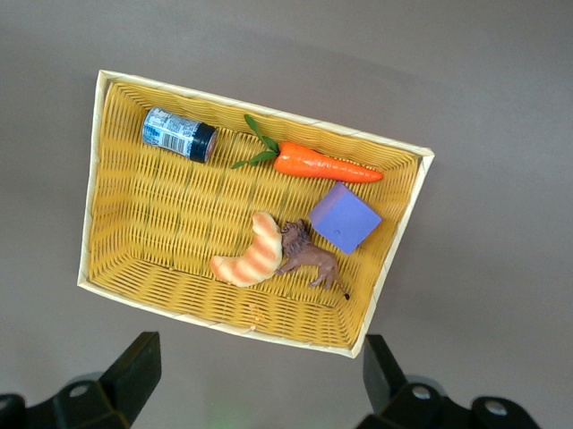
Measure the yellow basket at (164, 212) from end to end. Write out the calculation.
True size ≈ 38.1 cm
Edge pixels: (90, 181), (393, 256)
Size in pixels = sqrt((393 - 90)^2 + (256 - 181)^2) = 312 px
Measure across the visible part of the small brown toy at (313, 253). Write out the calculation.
True size ≈ 7.1 cm
Edge pixels: (283, 250), (335, 256)
Size in pixels = sqrt((335 - 283)^2 + (256 - 250)^2) = 52 px
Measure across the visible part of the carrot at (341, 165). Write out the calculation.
True size ≈ 15.2 cm
Edge pixels: (268, 148), (383, 176)
Size in pixels = sqrt((383 - 268)^2 + (176 - 148)^2) = 118 px
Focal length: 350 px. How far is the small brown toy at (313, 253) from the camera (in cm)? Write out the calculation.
Distance = focal length * true size / size in pixels = 350 * 7.1 / 52 = 47.8 cm
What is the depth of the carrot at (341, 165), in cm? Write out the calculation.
Distance = focal length * true size / size in pixels = 350 * 15.2 / 118 = 45.1 cm
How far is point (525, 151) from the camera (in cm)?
45.4
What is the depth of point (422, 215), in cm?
47.9
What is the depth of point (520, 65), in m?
0.43
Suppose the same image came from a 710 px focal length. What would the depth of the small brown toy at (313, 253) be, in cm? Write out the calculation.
Distance = focal length * true size / size in pixels = 710 * 7.1 / 52 = 96.9 cm
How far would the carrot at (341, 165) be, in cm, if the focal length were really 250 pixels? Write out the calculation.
Distance = focal length * true size / size in pixels = 250 * 15.2 / 118 = 32.2 cm
